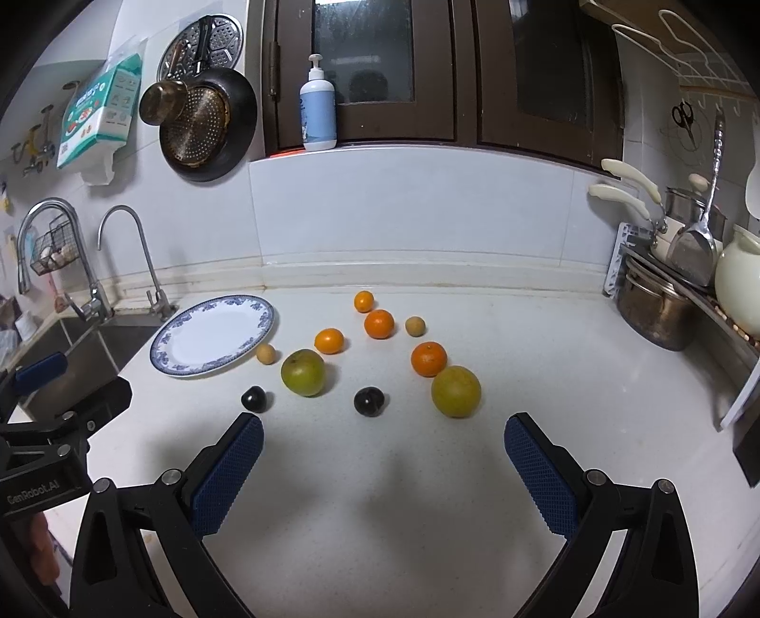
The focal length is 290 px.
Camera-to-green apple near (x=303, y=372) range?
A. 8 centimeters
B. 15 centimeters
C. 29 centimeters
C. 29 centimeters
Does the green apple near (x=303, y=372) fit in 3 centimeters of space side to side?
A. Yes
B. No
B. No
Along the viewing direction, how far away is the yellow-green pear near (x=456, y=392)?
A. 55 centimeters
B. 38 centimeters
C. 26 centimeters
C. 26 centimeters
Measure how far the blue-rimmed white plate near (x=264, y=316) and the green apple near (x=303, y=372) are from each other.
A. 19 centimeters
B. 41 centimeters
A. 19 centimeters
